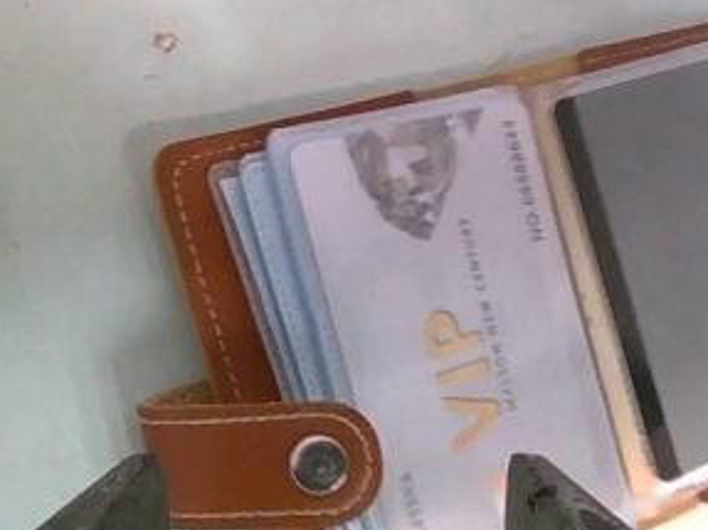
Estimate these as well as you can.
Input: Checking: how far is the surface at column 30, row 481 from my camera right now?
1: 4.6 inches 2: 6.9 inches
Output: 2: 6.9 inches
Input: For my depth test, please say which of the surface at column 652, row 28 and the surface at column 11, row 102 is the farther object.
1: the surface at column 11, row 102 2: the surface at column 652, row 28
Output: 2: the surface at column 652, row 28
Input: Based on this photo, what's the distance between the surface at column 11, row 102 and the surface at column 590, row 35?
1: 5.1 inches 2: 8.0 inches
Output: 1: 5.1 inches
